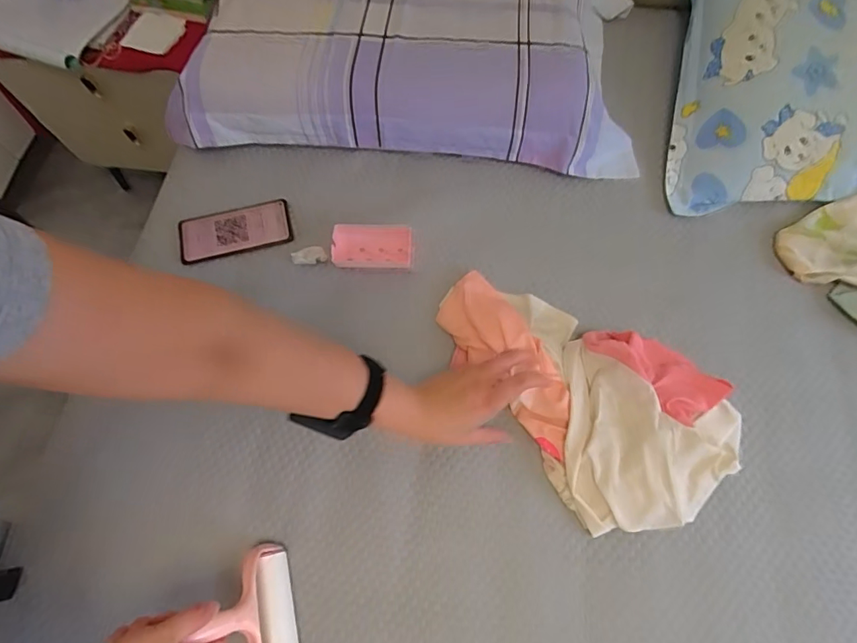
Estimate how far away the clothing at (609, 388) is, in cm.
58.6
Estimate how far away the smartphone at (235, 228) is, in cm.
68.7
